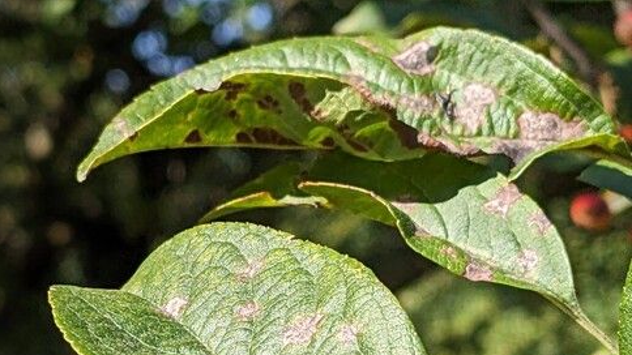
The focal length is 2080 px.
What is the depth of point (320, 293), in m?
0.263
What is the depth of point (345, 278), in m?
0.262
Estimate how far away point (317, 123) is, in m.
0.297
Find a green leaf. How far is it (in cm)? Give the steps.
Pixel: (368, 102)
Endpoints: (110, 122), (592, 98)
Span in the image = √((592 - 110)² + (122 - 98)²) = 483 px
Real span ≈ 6.8 cm
Distance = focal length × real span / span in the image = 2080 × 6.8 / 483 = 29.3 cm
